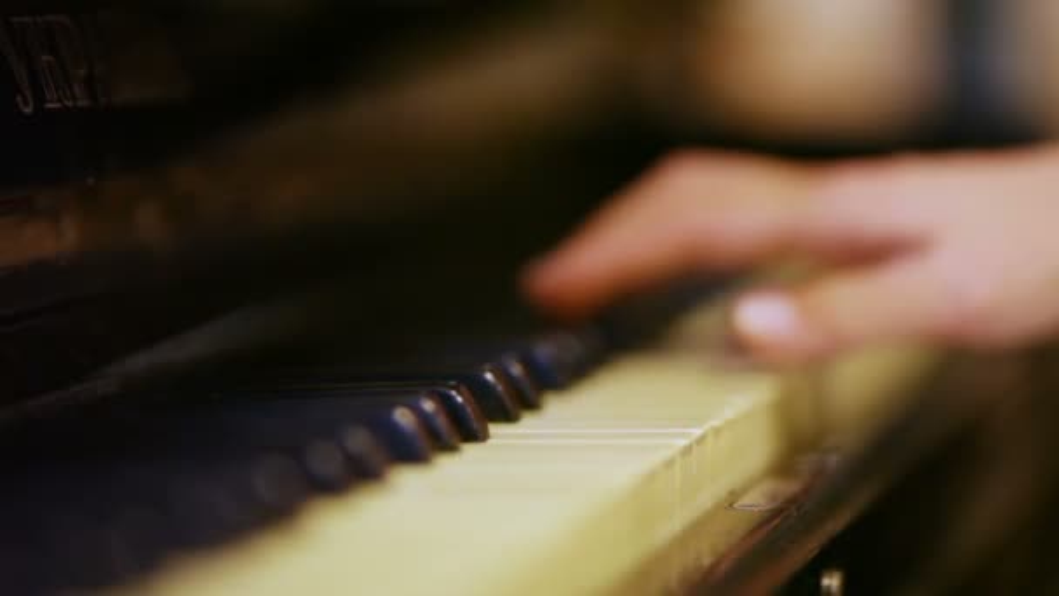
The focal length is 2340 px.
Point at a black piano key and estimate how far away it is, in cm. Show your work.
Position in the image: (441, 394)
Opposite edges: (215, 394), (483, 415)
Apparent size = sqrt((483 - 215)^2 + (415 - 394)^2) = 269 px
Physical size: about 6.5 cm
Depth = focal length * physical size / apparent size = 2340 * 6.5 / 269 = 56.5 cm
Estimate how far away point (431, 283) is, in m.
0.712
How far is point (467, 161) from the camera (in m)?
0.777
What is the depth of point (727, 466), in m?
0.574
